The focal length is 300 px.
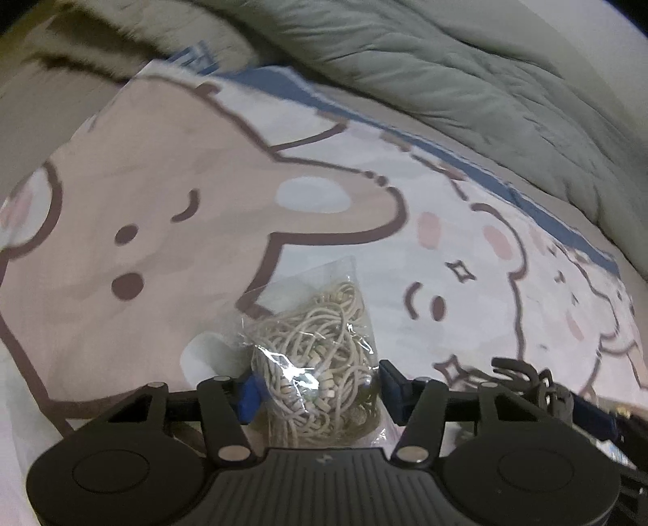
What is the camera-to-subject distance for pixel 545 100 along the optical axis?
501mm

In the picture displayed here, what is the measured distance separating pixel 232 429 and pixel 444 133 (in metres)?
0.557

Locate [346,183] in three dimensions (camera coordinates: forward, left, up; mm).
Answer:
(274, -21, 106)

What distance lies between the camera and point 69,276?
0.163m

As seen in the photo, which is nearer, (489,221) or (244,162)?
(244,162)

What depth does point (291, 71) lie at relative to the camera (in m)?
0.319

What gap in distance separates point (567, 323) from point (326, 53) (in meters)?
0.524

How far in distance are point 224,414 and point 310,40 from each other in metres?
0.493

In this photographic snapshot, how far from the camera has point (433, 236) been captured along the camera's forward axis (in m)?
0.276

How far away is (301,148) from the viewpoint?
0.284m

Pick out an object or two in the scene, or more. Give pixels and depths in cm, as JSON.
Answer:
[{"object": "cartoon bear cloth", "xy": [162, 202], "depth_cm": 21.8}]

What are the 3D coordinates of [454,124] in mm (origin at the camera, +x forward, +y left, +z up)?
(438, -232, 303)

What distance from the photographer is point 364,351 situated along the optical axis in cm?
14.2

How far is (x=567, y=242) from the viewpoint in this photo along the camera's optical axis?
15.75 inches

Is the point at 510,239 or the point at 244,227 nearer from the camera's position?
the point at 244,227

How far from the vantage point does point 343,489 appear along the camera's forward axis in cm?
5.0

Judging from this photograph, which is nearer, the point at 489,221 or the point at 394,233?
the point at 394,233

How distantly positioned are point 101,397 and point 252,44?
1.704ft
